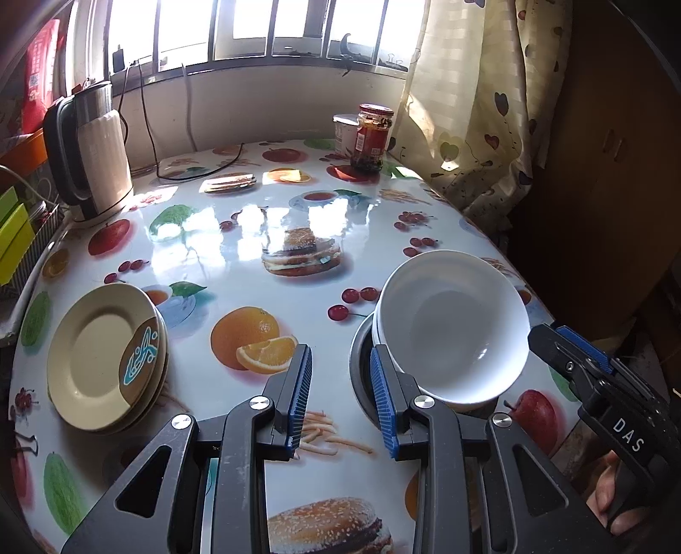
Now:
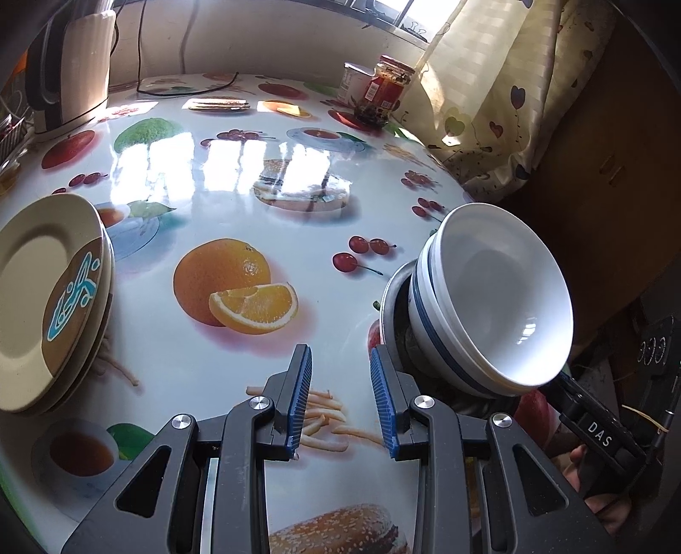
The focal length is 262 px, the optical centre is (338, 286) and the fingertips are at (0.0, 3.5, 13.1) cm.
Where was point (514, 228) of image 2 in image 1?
[472, 265]
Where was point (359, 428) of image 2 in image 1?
[347, 438]
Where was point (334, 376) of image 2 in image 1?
[327, 400]
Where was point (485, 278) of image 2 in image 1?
[446, 313]
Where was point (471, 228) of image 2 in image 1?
[429, 272]
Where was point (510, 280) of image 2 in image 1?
[472, 311]
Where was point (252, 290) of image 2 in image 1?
[266, 343]
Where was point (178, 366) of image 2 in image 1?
[217, 398]
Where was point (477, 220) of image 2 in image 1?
[434, 264]
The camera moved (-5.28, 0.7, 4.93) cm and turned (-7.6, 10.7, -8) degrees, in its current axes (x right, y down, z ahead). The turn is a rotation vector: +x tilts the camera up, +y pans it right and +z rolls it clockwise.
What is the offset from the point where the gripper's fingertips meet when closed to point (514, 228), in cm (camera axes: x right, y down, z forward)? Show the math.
In image 1: (472, 265)
Lens distortion: too large to triangulate
Depth ≈ 14.2 cm
Right of the camera ≈ 11.7 cm
Down from the camera ≈ -3.8 cm
Offset = (right, down, depth) − fingertips = (11.7, -3.8, 14.2) − (0.0, 3.5, 13.1) = (11.7, -7.3, 1.1) cm
Is that point where the fingertips would close? no
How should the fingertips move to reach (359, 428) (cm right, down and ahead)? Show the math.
In image 1: (347, 438)
Lens distortion: large, but it mostly cancels out here
Corrected for the turn = (347, 438) rotated by (7.6, -10.7, 8) degrees = (281, 393)
Shift in x = 281 − 359 = -78 px
Pixels from centre = 281 − 338 = -57 px
Depth = (focal length × move right − pixels from centre × move ahead) / shift = (262 × (-5.28) − (-57) × 4.93) / (-78) = (-1383.36 − (-281.01)) / (-78) = -1102.35 / (-78) = 14.1 cm
Right of the camera ≈ 1.2 cm
Down from the camera ≈ 8.6 cm
Offset = (right, down, depth) − fingertips = (1.2, 8.6, 14.1) − (0.0, 3.5, 13.1) = (1.2, 5.1, 1.0) cm
Is that point where the fingertips would close? no
